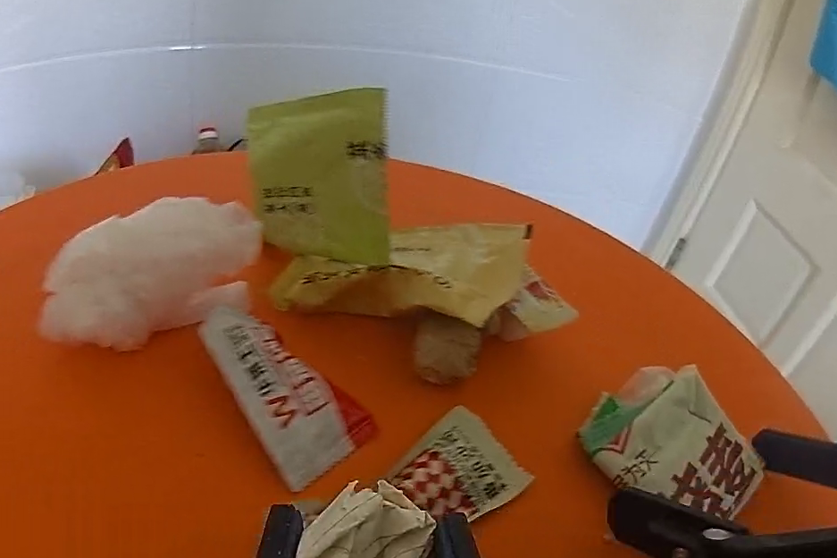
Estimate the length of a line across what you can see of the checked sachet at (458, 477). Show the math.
True size ≈ 3.6 cm
Edges: (422, 436), (490, 512)
Apparent size = sqrt((490 - 422)^2 + (512 - 436)^2) = 102 px
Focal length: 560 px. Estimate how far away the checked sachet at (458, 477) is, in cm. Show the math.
Depth = focal length * true size / apparent size = 560 * 3.6 / 102 = 19.8 cm
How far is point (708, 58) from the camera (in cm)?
78.4
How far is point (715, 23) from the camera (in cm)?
72.3
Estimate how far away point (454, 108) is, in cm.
88.5
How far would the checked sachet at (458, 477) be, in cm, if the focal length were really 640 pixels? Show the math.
Depth = focal length * true size / apparent size = 640 * 3.6 / 102 = 22.6 cm
